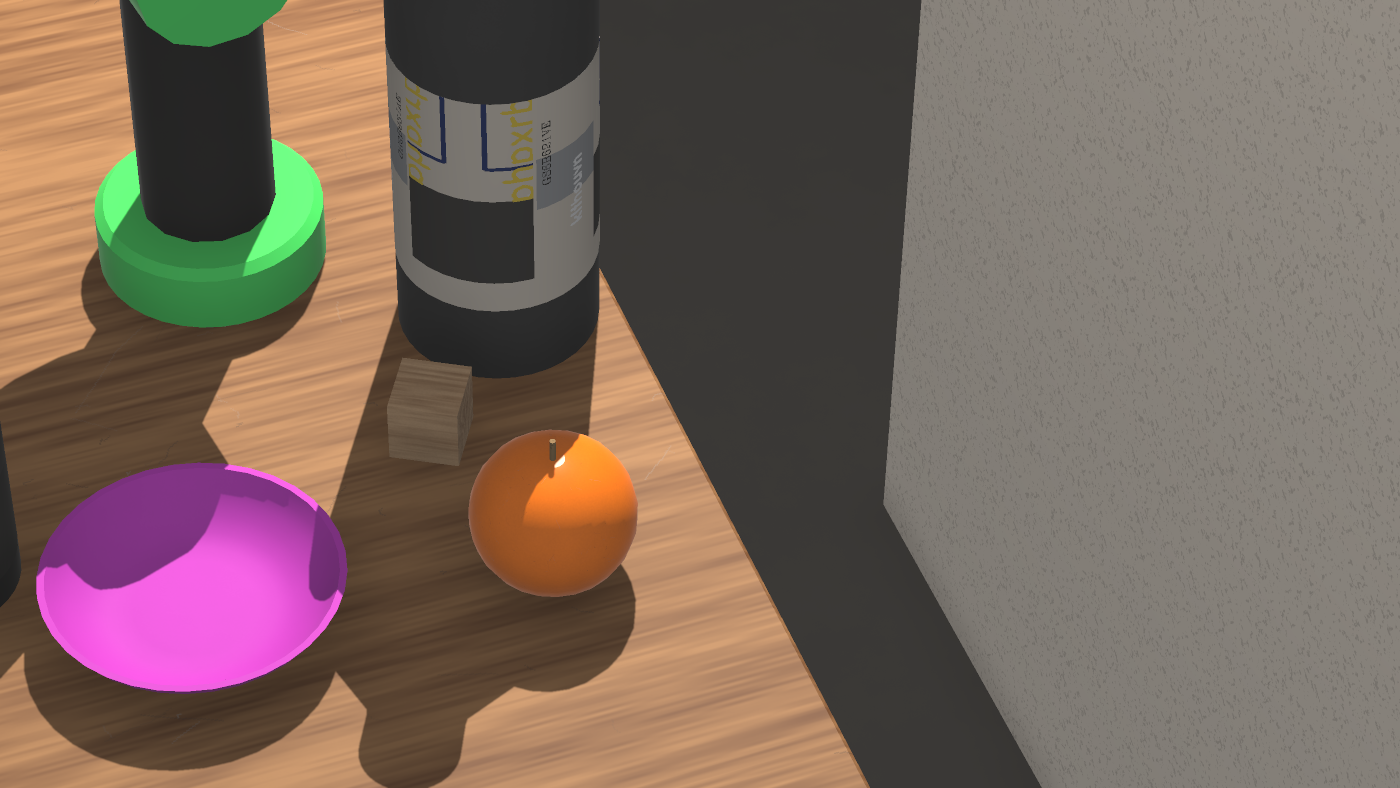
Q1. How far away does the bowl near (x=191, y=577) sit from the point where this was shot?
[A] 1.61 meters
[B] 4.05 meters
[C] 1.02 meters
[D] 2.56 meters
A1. [A] 1.61 meters

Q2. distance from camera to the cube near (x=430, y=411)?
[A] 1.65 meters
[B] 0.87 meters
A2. [A] 1.65 meters

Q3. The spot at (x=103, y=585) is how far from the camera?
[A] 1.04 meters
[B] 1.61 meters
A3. [B] 1.61 meters

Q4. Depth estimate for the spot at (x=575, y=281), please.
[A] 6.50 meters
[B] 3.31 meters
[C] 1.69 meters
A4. [C] 1.69 meters

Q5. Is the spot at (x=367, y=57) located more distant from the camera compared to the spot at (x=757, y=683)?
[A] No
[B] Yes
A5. [B] Yes

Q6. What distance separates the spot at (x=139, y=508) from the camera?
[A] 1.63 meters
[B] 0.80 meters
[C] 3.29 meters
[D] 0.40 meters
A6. [A] 1.63 meters

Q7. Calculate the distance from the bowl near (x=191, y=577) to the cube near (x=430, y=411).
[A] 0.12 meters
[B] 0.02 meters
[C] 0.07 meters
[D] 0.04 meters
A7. [A] 0.12 meters

